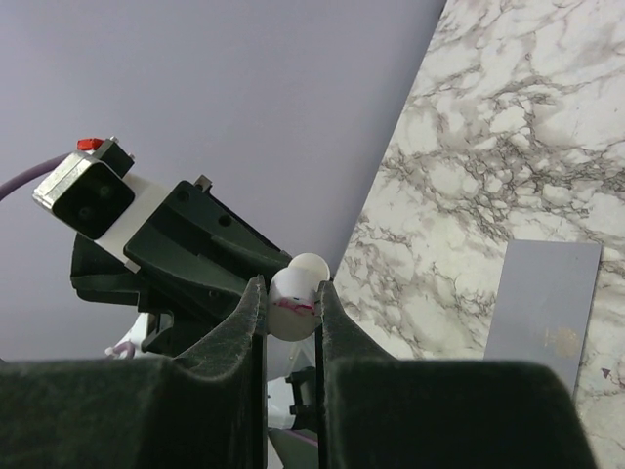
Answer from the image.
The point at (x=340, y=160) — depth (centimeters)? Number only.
81.4
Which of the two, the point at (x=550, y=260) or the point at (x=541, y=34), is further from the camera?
point at (x=541, y=34)
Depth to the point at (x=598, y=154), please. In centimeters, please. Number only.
43.1
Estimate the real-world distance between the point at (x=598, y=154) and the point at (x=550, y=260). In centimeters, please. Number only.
13.0
